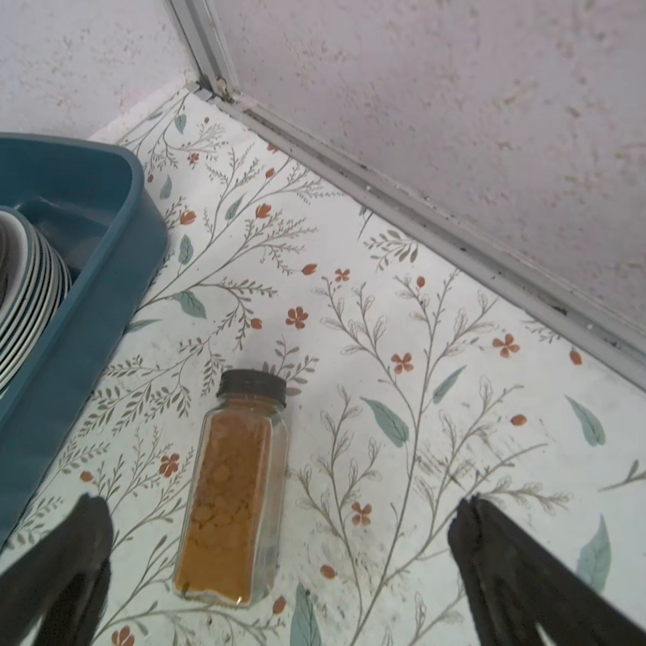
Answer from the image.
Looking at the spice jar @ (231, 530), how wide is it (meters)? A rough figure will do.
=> ~0.05 meters
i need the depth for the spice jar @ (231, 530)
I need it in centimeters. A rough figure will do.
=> ~18 centimeters
